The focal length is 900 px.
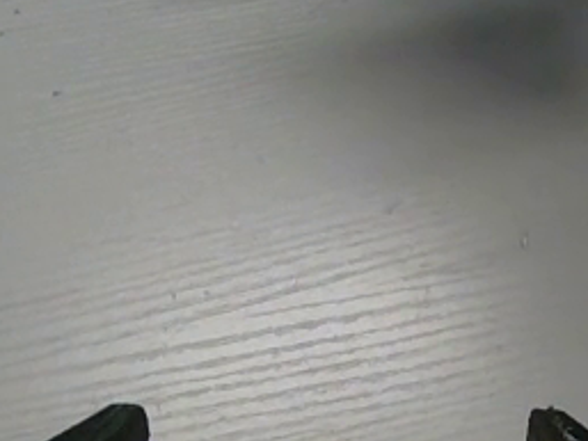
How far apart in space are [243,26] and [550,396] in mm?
174

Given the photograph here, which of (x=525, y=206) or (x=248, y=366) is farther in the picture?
(x=525, y=206)

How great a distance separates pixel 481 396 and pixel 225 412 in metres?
0.09

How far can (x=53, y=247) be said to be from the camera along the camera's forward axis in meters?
0.31

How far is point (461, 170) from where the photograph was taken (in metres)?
0.32

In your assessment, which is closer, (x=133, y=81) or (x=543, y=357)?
(x=543, y=357)

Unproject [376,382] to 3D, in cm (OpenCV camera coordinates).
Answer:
(2.7, 5.4, 29.3)

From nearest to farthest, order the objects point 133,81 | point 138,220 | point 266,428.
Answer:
1. point 266,428
2. point 138,220
3. point 133,81

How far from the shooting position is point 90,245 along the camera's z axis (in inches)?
12.18

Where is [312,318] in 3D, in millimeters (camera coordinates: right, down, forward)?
(6, 33, 301)

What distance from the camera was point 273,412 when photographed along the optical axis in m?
0.29

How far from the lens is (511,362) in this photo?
0.973 ft

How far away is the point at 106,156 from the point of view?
322 millimetres

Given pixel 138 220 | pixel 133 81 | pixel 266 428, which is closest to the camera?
pixel 266 428

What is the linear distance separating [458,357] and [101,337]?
11.8 centimetres

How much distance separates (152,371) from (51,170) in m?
0.08

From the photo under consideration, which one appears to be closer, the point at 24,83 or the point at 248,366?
the point at 248,366

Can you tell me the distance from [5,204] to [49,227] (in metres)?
0.02

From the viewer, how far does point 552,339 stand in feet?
0.98

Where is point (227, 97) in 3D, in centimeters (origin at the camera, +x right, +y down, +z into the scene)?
(-2.3, -4.3, 33.3)

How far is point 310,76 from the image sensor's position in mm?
337

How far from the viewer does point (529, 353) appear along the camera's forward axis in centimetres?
29.8

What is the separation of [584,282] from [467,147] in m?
0.06
